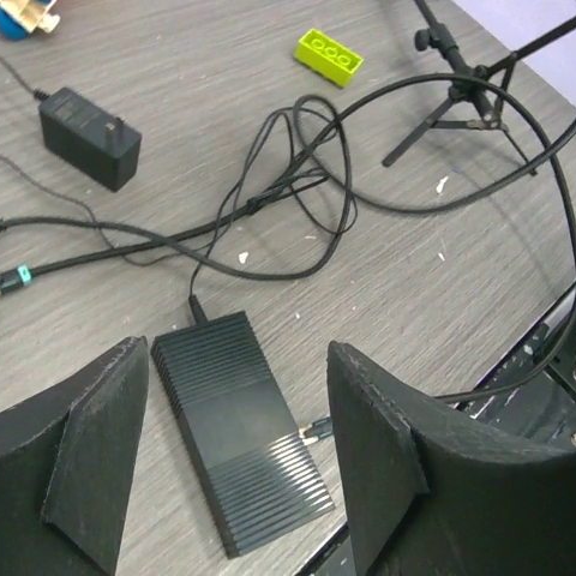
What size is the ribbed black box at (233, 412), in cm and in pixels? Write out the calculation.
True span ≈ 13.7 cm
Edge pixels: (199, 325), (282, 535)
Span in the image = √((282 − 199)² + (535 − 325)²) = 226 px
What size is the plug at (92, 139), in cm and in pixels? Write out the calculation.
True span ≈ 8.0 cm
Edge pixels: (40, 106), (136, 167)
Span in the image = √((136 − 40)² + (167 − 106)²) = 114 px
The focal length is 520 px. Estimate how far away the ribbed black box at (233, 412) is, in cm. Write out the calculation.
Distance from the camera = focal length × true span ÷ span in the image = 520 × 13.7 ÷ 226 = 31.5 cm
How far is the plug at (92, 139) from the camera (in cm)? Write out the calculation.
Distance from the camera = focal length × true span ÷ span in the image = 520 × 8.0 ÷ 114 = 36.5 cm
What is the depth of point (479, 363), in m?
0.416
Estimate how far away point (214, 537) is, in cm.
30.8
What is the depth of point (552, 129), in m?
0.604
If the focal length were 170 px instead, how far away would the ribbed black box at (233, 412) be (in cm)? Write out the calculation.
Distance from the camera = focal length × true span ÷ span in the image = 170 × 13.7 ÷ 226 = 10.3 cm
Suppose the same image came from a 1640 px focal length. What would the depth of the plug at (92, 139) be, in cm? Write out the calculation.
Distance from the camera = focal length × true span ÷ span in the image = 1640 × 8.0 ÷ 114 = 115.1 cm
